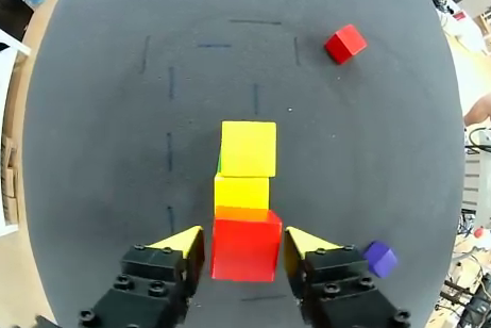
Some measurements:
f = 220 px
### Splitting the image with a vertical line between the purple cube at <379, 257> and the yellow cube at <248, 141>, is the yellow cube at <248, 141> in the left or right part?
left

### Packing a shelf left to right in the order shown in the photo, does the square-edged red cube at <248, 235> go in before or after the purple cube at <379, 257>?
before

### If each object's y is its pixel distance from the top edge of the image, which is nearer zero, the purple cube at <379, 257> or the yellow cube at <248, 141>?
the yellow cube

### Is the sign of range_to(the square-edged red cube at <248, 235>) minus range_to(the purple cube at <379, 257>) negative or positive?
negative

### Suppose a haze effect is added that grows stronger toward the top of the picture; which of the purple cube at <379, 257> or the yellow cube at <248, 141> looks hazier?
the yellow cube

